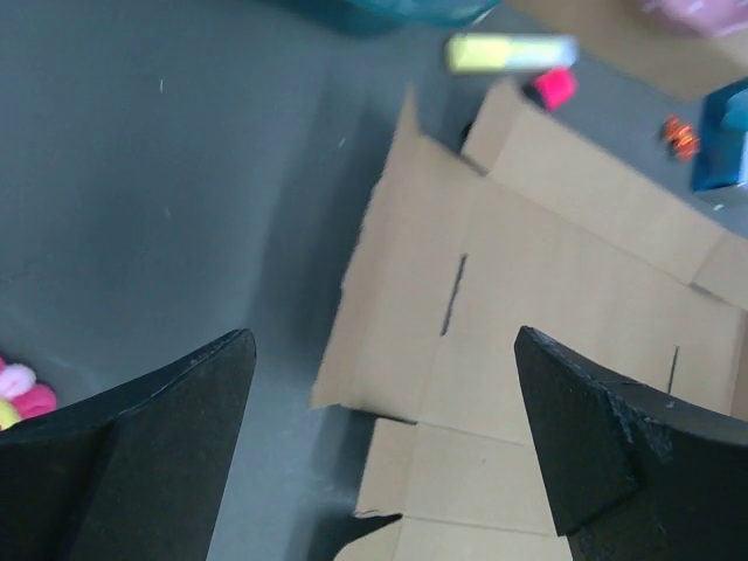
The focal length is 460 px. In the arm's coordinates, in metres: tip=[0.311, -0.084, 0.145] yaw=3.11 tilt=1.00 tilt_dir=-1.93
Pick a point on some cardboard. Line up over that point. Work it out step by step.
Cardboard: pixel (686, 67)
Spot straight below the gripper: (281, 324)
Error right in the picture ~ 0.330 m
Error up in the picture ~ 0.213 m
Picture right, in the arm's axes = (cos(yaw), sin(yaw)) = (cos(3.11), sin(3.11)) = (-1.000, 0.032)
Picture up, in the arm's axes = (-sin(yaw), cos(yaw)) = (-0.032, -1.000)
Move = error right * picture right + error up * picture up = 0.330 * (-1.000, 0.032) + 0.213 * (-0.032, -1.000) = (-0.337, -0.202) m
Goal = tip + move = (0.311, -0.084) + (-0.337, -0.202) = (-0.026, -0.286) m
Distance to move = sqrt((-0.337)**2 + (-0.202)**2) = 0.393 m
Lined up before the move (within 0.02 m)? 0.393 >= 0.02, so no
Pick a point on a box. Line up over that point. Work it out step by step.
Box: pixel (544, 234)
Spot straight below the gripper: (281, 324)
Error right in the picture ~ 0.205 m
Error up in the picture ~ 0.068 m
Picture right, in the arm's axes = (cos(yaw), sin(yaw)) = (cos(3.11), sin(3.11)) = (-1.000, 0.032)
Picture up, in the arm's axes = (-sin(yaw), cos(yaw)) = (-0.032, -1.000)
Move = error right * picture right + error up * picture up = 0.205 * (-1.000, 0.032) + 0.068 * (-0.032, -1.000) = (-0.207, -0.061) m
Goal = tip + move = (0.311, -0.084) + (-0.207, -0.061) = (0.104, -0.145) m
Distance to move = sqrt((-0.207)**2 + (-0.061)**2) = 0.216 m
Lined up before the move (within 0.02 m)? 0.216 >= 0.02, so no
